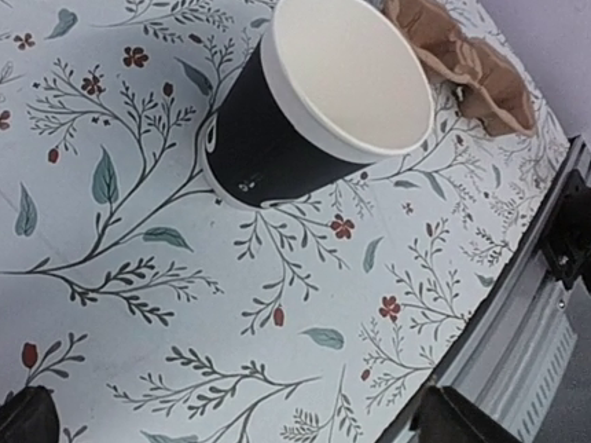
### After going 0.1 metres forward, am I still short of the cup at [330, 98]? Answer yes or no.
yes

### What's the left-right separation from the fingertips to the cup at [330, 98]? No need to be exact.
The left-right offset of the cup at [330, 98] with respect to the end effector is 5 centimetres to the right.

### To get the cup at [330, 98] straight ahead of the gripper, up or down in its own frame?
For pointing at the cup at [330, 98], the required vertical shift in the gripper's frame is up.

